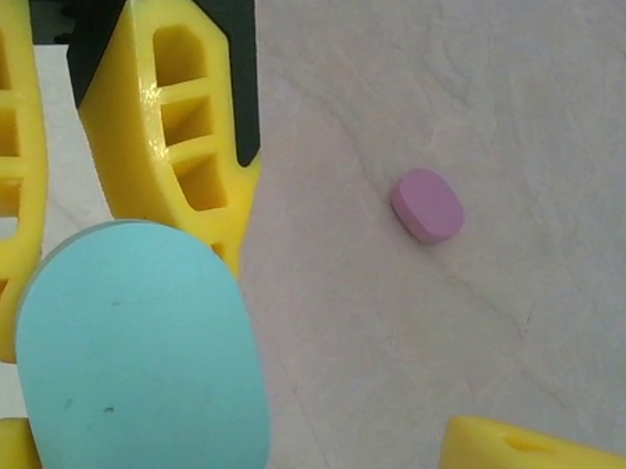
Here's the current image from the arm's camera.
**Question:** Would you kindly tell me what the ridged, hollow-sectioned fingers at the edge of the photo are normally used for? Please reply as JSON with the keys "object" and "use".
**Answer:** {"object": "gripper fingers", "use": "grasping and holding objects"}

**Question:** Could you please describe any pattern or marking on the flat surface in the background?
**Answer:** It has a pale, marble-like look with faint, thin vein-like lines running across it.

**Question:** Measure the gap from the fingertips to the pink oval case located at column 428, row 206. (in centimeters) Reply in plain English.
**Answer:** The pink oval case located at column 428, row 206 sits 36 cm from the gripper's fingertips.

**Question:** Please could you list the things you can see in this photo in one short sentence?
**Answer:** I can see yellow and black gripper parts, a light blue rounded object, and a small pink oval object on a pale, marble-like surface.

